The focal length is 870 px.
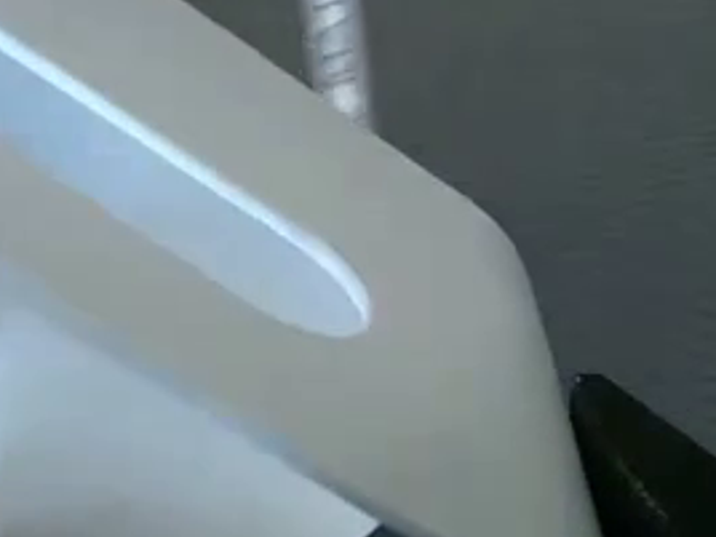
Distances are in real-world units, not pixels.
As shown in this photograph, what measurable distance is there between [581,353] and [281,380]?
0.546ft

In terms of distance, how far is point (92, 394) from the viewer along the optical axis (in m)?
0.149

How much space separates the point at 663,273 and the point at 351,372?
163 millimetres

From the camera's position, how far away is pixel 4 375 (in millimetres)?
154

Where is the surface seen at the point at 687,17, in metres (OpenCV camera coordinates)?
(0.085, -0.065, 0.212)

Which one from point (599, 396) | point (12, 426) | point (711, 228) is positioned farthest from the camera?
point (711, 228)

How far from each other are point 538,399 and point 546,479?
19mm

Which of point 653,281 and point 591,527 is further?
point 653,281

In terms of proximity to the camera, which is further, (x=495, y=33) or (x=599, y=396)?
(x=495, y=33)

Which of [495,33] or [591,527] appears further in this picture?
[495,33]

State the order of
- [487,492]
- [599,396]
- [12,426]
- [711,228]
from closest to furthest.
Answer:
[487,492] → [599,396] → [12,426] → [711,228]

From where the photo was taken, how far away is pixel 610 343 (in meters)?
0.224

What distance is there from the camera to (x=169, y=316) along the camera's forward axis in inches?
2.87

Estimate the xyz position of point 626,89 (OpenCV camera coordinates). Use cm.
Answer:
(7.0, -4.6, 21.7)

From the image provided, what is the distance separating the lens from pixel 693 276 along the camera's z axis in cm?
21.9

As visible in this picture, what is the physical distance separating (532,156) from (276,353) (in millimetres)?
160

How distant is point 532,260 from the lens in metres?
0.225

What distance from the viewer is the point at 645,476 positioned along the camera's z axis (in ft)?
0.242

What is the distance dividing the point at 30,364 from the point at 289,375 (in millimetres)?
91

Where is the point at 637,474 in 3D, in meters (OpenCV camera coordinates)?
(0.025, 0.018, 0.075)

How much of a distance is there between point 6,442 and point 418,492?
0.360 ft

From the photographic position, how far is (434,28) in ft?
0.734

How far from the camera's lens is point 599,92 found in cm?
21.8
